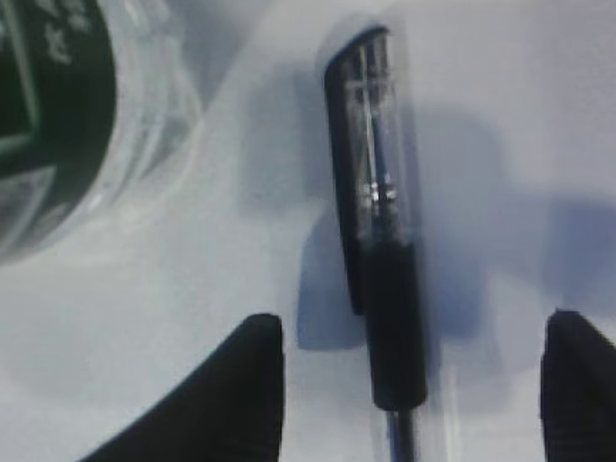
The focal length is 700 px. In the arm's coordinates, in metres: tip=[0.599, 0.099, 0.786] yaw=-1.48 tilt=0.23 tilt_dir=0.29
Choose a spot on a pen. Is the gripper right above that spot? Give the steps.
Pen: at (377, 238)
Where the gripper would land: (412, 351)
Offset right in the picture ≈ -0.006 m
Offset up in the picture ≈ 0.022 m
Picture right, in the arm's axes = (cos(yaw), sin(yaw)) = (cos(-1.48), sin(-1.48)) = (0.091, -0.996)
Picture up, in the arm's axes = (-sin(yaw), cos(yaw)) = (0.996, 0.091)
Move = offset right * picture right + offset up * picture up = -0.006 * (0.091, -0.996) + 0.022 * (0.996, 0.091) = (0.021, 0.008) m
Goal = tip + move = (0.599, 0.099) + (0.021, 0.008) = (0.620, 0.107) m
Distance to move = sqrt(0.021^2 + 0.008^2) = 0.022 m
Lined up (within 0.02 m)? 0.022 >= 0.02, so no
